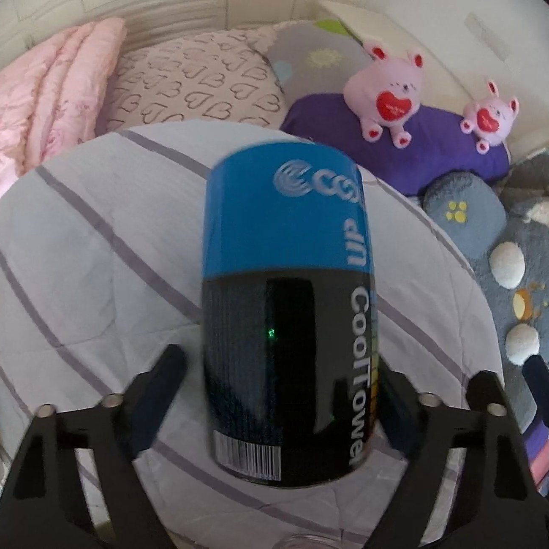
Operator: will need to grip the blue-and-black CoolTowel can, how wide is it
(in mm) Tell me briefly.
Robot: The blue-and-black CoolTowel can is roughly 57 millimetres across.
Operator: How far off is the blue-and-black CoolTowel can from whoever took this picture in mm? Tell me briefly.
Robot: The blue-and-black CoolTowel can is at a depth of 71 millimetres.
